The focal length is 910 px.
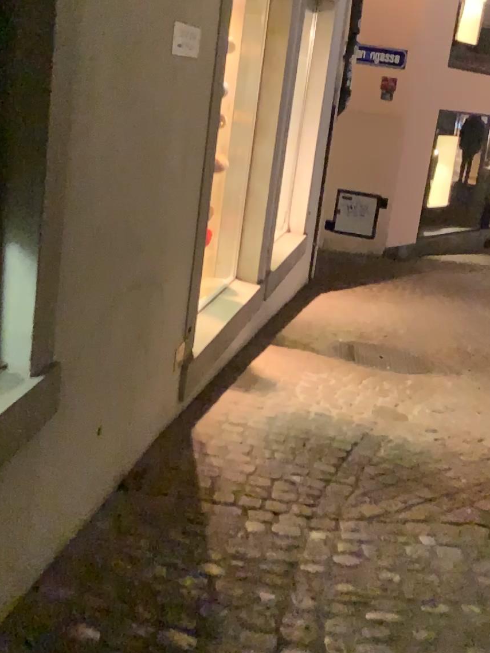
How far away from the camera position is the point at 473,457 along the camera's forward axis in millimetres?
4132

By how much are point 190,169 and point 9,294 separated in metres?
1.47

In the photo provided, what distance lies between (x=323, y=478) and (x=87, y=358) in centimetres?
141

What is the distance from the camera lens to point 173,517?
3.16 m

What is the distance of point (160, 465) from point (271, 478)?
0.44 m

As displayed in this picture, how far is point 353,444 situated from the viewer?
4158 mm

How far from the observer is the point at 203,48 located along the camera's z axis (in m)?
3.41

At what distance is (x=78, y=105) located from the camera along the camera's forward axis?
228 centimetres

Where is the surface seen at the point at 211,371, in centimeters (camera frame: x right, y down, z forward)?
(-17, 23, 476)

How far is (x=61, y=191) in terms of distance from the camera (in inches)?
87.0

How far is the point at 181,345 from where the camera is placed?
12.7 ft

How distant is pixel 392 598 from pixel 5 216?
5.30 feet

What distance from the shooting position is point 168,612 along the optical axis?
2552mm

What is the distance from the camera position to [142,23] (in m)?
2.65

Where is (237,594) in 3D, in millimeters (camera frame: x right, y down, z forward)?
(-21, 790, 2712)

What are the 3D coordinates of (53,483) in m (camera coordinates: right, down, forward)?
(-0.52, 0.42, 2.53)
